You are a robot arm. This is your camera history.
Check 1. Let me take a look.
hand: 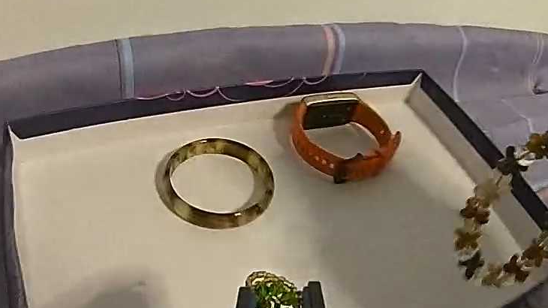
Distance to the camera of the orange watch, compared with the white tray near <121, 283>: farther.
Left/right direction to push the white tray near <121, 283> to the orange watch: right.
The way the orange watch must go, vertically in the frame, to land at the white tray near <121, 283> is down.
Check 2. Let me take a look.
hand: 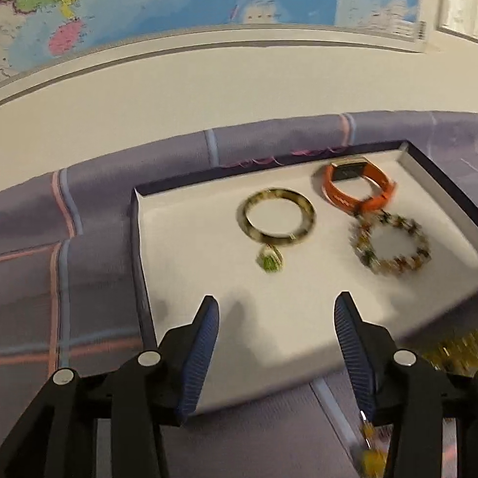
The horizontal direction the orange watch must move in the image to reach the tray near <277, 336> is left.
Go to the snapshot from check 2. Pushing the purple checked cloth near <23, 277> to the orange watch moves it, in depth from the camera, farther
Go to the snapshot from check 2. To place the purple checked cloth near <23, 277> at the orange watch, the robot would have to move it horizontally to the right in the image.
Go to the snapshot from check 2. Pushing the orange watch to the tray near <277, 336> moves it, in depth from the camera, closer
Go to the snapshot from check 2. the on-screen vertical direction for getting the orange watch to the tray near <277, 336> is down
